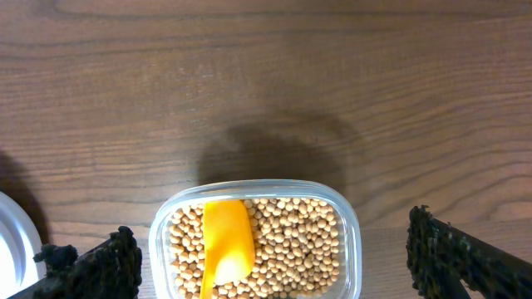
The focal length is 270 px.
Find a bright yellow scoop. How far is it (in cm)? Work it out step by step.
Position in the image: (228, 237)
Endpoints: (227, 282), (230, 201)
Size in the image = √((230 − 227)² + (282 − 201)²) = 81 px
Real size ≈ 5.8 cm
Distance from the camera = focal length × real size ÷ size in the image = 270 × 5.8 ÷ 81 = 19.3 cm
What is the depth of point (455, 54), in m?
0.247
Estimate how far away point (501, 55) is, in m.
0.245
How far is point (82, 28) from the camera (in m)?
0.256
